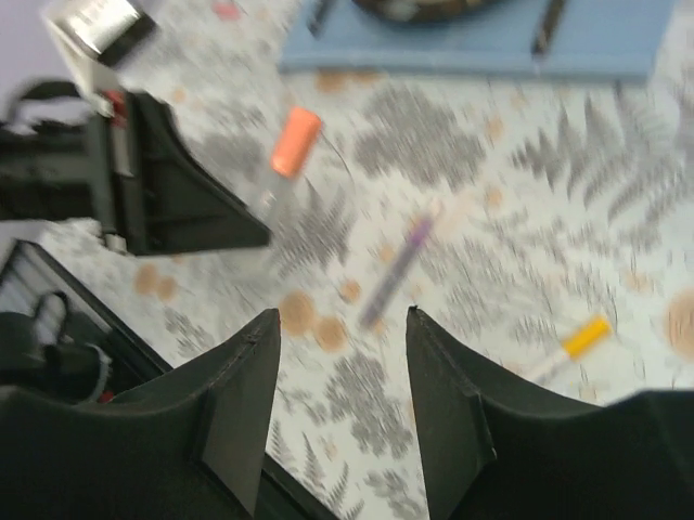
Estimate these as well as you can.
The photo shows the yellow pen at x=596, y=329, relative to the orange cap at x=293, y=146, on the right.
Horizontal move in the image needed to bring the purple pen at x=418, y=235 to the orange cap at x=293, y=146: left.
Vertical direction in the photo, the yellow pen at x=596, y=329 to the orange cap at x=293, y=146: up.
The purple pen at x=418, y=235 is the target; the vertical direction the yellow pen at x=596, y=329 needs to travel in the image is up.
